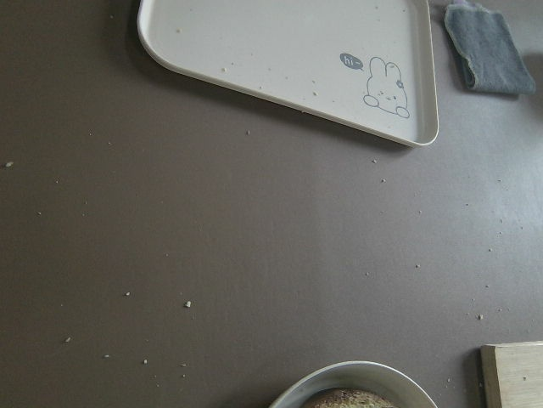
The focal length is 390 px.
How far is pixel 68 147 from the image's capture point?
261 mm

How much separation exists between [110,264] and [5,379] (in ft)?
0.27

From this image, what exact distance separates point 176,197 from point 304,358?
0.502 ft

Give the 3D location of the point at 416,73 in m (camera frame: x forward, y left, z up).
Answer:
(0.439, -0.161, 0.148)

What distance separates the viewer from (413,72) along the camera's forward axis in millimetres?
438

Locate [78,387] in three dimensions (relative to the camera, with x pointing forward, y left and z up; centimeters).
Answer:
(23.1, 11.4, -10.6)

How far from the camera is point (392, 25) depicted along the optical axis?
0.44 m

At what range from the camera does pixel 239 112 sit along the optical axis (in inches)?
12.87

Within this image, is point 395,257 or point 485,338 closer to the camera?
point 395,257

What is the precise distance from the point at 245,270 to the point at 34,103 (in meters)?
0.18

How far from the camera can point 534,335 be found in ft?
1.38

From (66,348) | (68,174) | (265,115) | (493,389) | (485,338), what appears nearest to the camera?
(66,348)

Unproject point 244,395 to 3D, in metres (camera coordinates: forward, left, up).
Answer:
(0.272, 0.019, -0.130)

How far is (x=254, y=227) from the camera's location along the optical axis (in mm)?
307

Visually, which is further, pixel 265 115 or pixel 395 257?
pixel 395 257

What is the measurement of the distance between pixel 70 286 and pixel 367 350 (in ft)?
0.75

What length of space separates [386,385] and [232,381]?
0.389 ft

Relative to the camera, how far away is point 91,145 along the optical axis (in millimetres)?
268

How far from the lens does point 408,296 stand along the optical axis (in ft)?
1.17

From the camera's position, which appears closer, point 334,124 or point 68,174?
point 68,174

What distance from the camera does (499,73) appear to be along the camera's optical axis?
0.50m

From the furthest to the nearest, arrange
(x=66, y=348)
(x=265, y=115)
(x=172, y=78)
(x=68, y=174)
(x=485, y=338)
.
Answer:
(x=485, y=338) > (x=265, y=115) > (x=172, y=78) > (x=68, y=174) > (x=66, y=348)

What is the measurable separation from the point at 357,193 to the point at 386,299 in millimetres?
97
